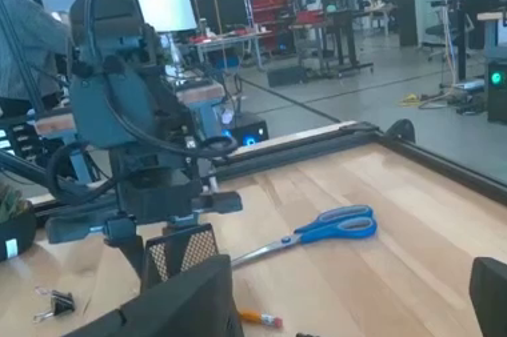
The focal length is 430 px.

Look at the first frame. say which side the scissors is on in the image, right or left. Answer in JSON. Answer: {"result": "right"}
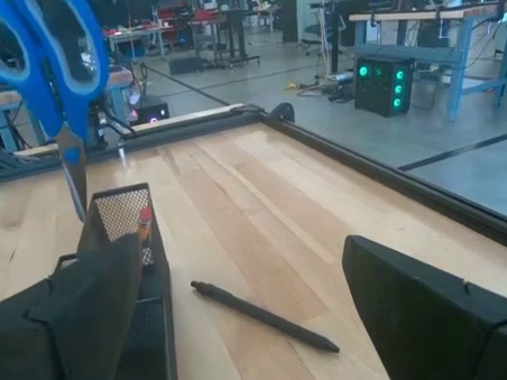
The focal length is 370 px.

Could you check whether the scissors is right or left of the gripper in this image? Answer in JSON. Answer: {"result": "left"}
